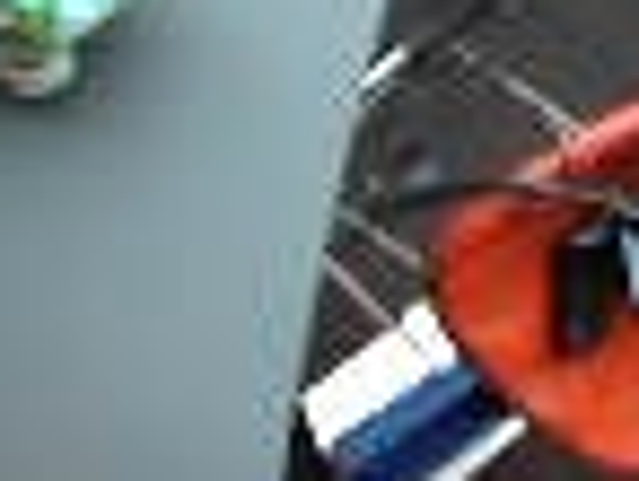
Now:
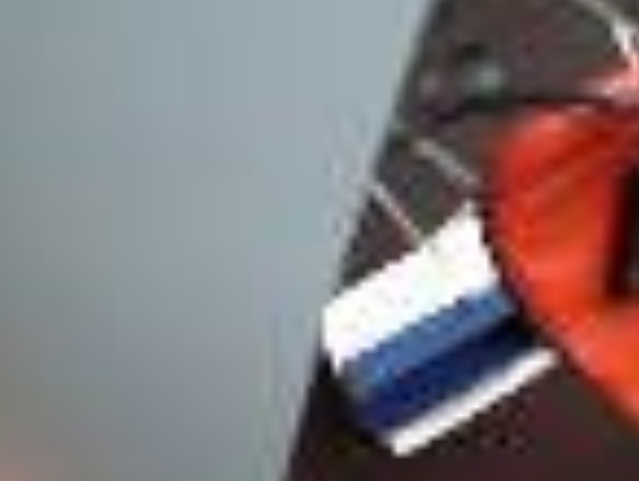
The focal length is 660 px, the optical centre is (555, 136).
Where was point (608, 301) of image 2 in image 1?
[552, 359]
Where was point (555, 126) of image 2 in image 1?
[483, 211]
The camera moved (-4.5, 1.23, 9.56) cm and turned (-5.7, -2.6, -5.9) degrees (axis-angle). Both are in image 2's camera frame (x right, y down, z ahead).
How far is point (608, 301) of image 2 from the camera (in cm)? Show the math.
Same point in image 1: (552, 359)
Lens distortion: too large to triangulate
Depth by eye ≈ 67.3 cm
